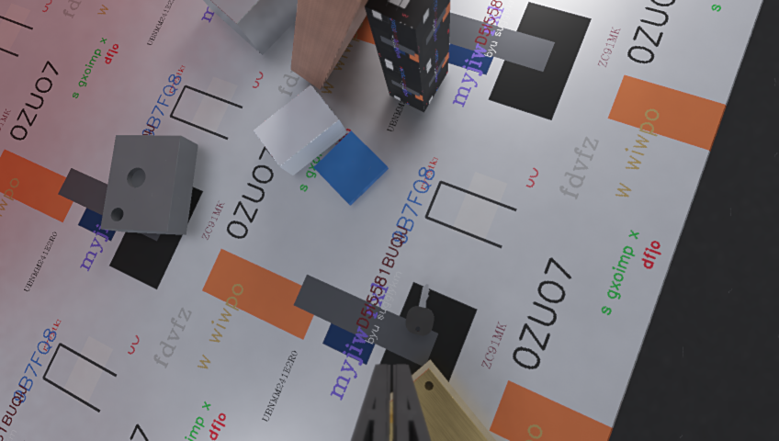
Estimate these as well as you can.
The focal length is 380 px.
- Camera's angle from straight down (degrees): 11 degrees
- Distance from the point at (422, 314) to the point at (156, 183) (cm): 26.5 centimetres
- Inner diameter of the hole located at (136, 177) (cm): 1.9 centimetres
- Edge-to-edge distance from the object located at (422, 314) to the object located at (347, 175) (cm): 9.6 centimetres
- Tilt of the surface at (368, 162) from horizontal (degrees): 0 degrees
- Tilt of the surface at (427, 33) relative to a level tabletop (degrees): 90 degrees
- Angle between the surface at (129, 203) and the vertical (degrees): 90 degrees
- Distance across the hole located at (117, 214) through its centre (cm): 1.3 centimetres
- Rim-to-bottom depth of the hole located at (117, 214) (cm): 1.0 centimetres
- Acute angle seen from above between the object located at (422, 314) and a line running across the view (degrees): 77 degrees
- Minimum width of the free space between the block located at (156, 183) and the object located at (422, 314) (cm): 22.1 centimetres
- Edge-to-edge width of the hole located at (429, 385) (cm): 0.7 centimetres
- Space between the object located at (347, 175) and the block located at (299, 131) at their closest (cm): 0.5 centimetres
